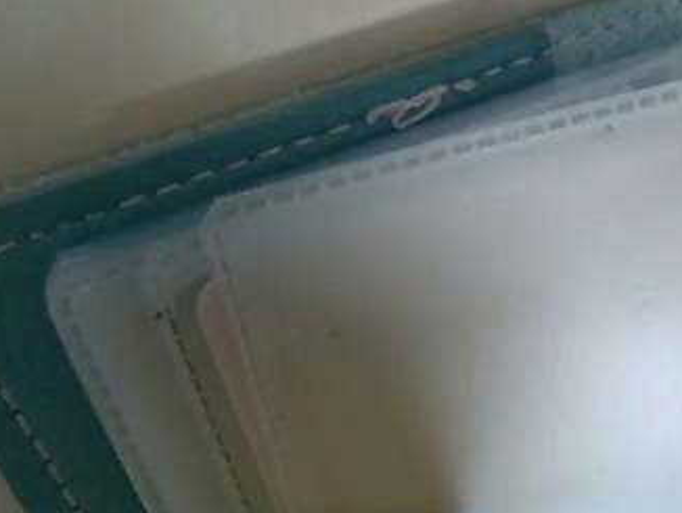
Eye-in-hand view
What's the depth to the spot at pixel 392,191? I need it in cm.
7.1 cm
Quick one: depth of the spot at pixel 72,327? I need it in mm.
69 mm
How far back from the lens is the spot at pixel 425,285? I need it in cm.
7.6 cm
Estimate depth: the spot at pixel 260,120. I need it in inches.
2.8 in
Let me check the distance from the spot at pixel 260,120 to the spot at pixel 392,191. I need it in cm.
1.3 cm
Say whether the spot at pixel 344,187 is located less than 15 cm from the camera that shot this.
Yes
